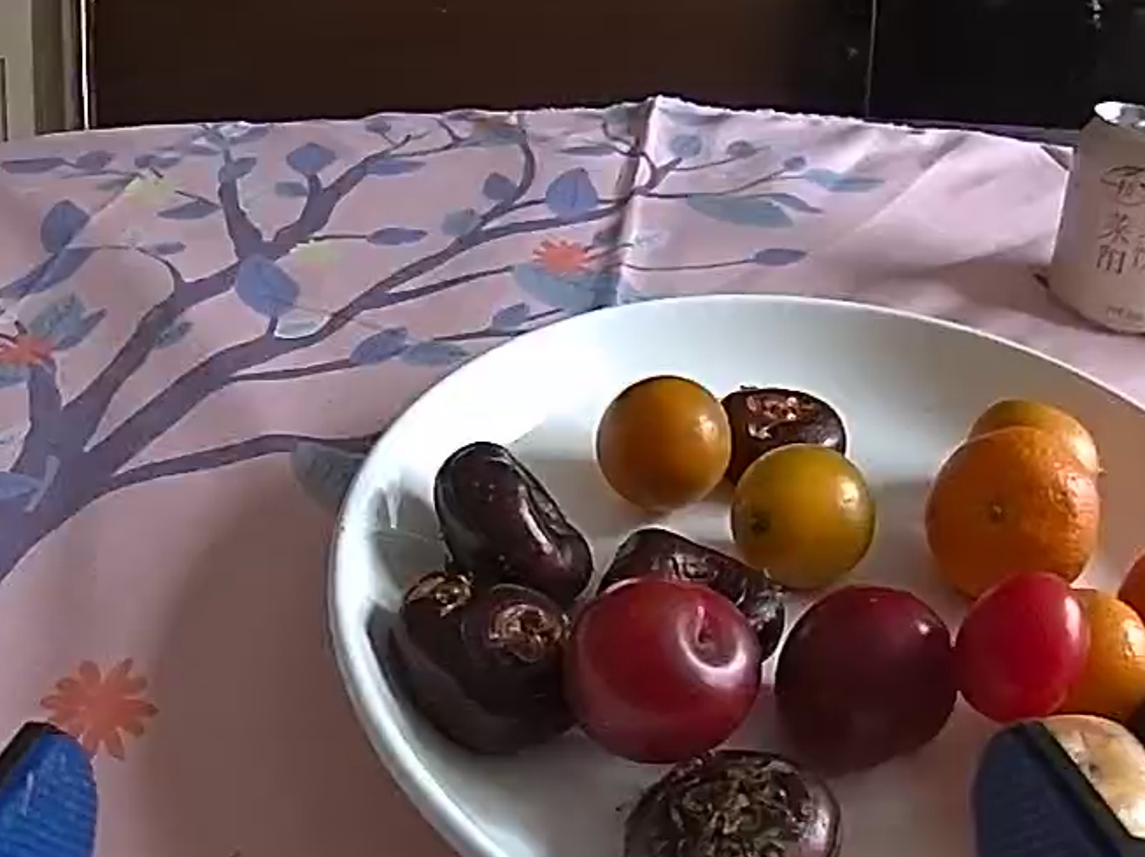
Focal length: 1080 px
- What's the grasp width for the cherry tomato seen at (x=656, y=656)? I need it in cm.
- About 3.9 cm.
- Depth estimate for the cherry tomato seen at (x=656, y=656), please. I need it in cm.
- About 20.1 cm.
